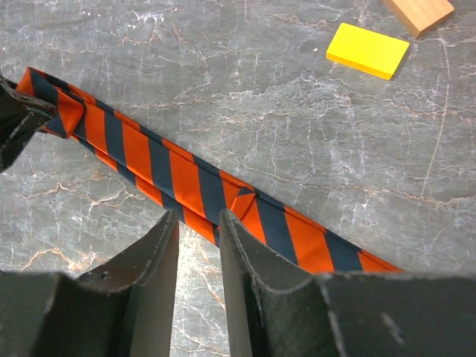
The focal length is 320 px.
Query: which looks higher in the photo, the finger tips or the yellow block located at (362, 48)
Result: The yellow block located at (362, 48) is higher in the photo.
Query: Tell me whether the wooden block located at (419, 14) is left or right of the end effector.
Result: To reach the wooden block located at (419, 14), the hand has to go right.
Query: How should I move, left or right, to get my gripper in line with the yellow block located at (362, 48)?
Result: Relative to the end effector, the yellow block located at (362, 48) falls on the right.
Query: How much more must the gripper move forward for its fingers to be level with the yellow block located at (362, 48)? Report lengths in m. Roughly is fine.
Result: The forward distance from the fingertips along the approach axis to the yellow block located at (362, 48) is 0.14m.
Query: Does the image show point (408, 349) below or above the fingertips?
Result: Point (408, 349) appears below the fingertips in the image.
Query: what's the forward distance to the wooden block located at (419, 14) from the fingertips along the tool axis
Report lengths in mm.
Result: The forward distance from the fingertips along the approach axis to the wooden block located at (419, 14) is 150mm.
